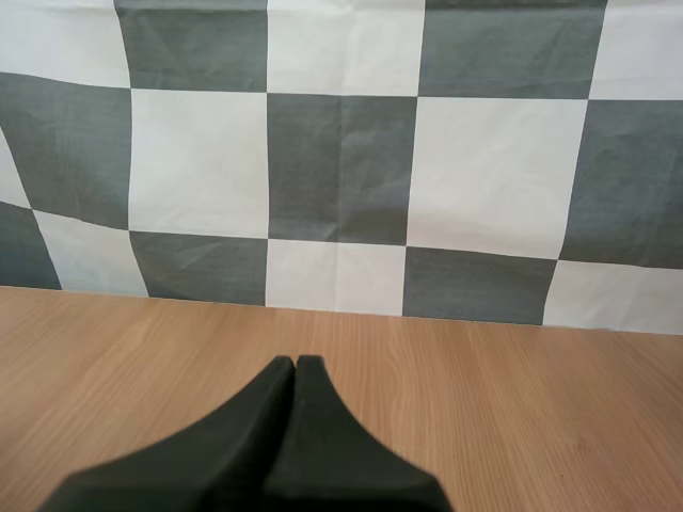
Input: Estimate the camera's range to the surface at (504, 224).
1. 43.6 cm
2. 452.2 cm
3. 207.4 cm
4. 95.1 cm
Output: 1. 43.6 cm
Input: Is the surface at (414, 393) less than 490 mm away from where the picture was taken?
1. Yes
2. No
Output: 1. Yes
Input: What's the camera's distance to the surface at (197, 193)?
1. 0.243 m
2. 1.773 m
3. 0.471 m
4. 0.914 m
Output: 3. 0.471 m
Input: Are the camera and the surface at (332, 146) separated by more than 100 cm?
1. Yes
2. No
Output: 2. No
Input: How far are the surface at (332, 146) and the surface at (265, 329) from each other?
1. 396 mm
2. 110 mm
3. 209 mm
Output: 3. 209 mm
